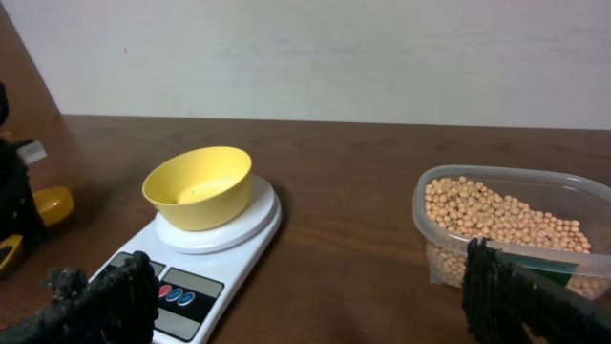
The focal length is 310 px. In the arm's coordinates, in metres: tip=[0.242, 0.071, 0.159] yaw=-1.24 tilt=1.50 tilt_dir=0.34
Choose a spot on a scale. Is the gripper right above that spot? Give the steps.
Scale: pixel (202, 261)
Spot straight below the gripper: below the picture
Offset right in the picture ≈ -0.116 m
Offset up in the picture ≈ 0.160 m
Picture right, in the arm's axes = (cos(yaw), sin(yaw)) = (cos(-1.24), sin(-1.24)) = (0.325, -0.946)
Picture up, in the arm's axes = (-sin(yaw), cos(yaw)) = (0.946, 0.325)
Move = offset right * picture right + offset up * picture up = -0.116 * (0.325, -0.946) + 0.160 * (0.946, 0.325) = (0.114, 0.162) m
Target = tip + move = (0.242, 0.071) + (0.114, 0.162) = (0.356, 0.233) m
Distance to move = sqrt(0.114^2 + 0.162^2) = 0.198 m
Lined up (within 0.02 m)? 0.198 >= 0.02, so no
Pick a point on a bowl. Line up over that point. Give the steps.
Bowl: pixel (196, 189)
Spot straight below the gripper: below the picture
Offset right in the picture ≈ -0.145 m
Offset up in the picture ≈ 0.255 m
Picture right, in the arm's axes = (cos(yaw), sin(yaw)) = (cos(-1.24), sin(-1.24)) = (0.325, -0.946)
Picture up, in the arm's axes = (-sin(yaw), cos(yaw)) = (0.946, 0.325)
Move = offset right * picture right + offset up * picture up = -0.145 * (0.325, -0.946) + 0.255 * (0.946, 0.325) = (0.194, 0.220) m
Target = tip + move = (0.242, 0.071) + (0.194, 0.220) = (0.436, 0.291) m
Distance to move = sqrt(0.194^2 + 0.220^2) = 0.293 m
Lined up to begin with (within 0.02 m)? 0.293 >= 0.02, so no
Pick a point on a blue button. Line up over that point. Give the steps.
Blue button: pixel (187, 297)
Spot straight below the gripper: below the picture
Offset right in the picture ≈ -0.119 m
Offset up in the picture ≈ 0.120 m
Picture right, in the arm's axes = (cos(yaw), sin(yaw)) = (cos(-1.24), sin(-1.24)) = (0.325, -0.946)
Picture up, in the arm's axes = (-sin(yaw), cos(yaw)) = (0.946, 0.325)
Move = offset right * picture right + offset up * picture up = -0.119 * (0.325, -0.946) + 0.120 * (0.946, 0.325) = (0.075, 0.152) m
Target = tip + move = (0.242, 0.071) + (0.075, 0.152) = (0.317, 0.223) m
Distance to move = sqrt(0.075^2 + 0.152^2) = 0.169 m
Lined up to begin with (within 0.02 m)? 0.169 >= 0.02, so no
